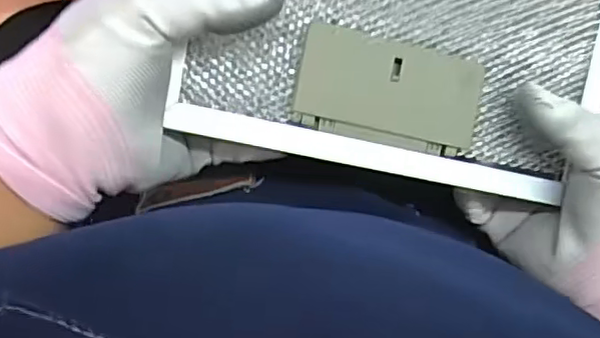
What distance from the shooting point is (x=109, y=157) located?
9.70 inches

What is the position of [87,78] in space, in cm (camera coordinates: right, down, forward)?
(-7.7, -3.3, 22.8)

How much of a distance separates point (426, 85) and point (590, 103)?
8.9 cm

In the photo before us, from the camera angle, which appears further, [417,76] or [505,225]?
[505,225]

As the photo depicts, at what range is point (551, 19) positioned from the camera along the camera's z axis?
0.974 ft

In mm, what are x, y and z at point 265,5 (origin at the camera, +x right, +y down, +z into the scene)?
(-13, -63, 241)

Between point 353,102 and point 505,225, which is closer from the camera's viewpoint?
point 353,102

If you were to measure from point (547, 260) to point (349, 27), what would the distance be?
0.145 m

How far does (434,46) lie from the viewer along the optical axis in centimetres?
28.2

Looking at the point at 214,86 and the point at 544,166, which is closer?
the point at 214,86

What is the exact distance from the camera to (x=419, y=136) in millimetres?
279

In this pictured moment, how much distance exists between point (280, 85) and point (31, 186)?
10.9 centimetres

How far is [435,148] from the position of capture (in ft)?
0.928

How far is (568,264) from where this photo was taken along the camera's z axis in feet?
0.916

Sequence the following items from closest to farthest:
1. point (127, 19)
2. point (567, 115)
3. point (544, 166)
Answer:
point (127, 19) → point (567, 115) → point (544, 166)

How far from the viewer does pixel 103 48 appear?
0.228 metres

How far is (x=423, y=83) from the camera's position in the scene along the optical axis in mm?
278

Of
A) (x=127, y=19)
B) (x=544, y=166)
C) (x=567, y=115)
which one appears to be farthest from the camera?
(x=544, y=166)

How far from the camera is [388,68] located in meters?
0.276

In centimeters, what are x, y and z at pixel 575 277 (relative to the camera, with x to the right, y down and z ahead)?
(12.8, 5.1, 27.8)

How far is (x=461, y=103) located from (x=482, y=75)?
0.054ft

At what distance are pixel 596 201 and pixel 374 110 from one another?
0.108 m

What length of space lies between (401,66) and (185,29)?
9.8 cm
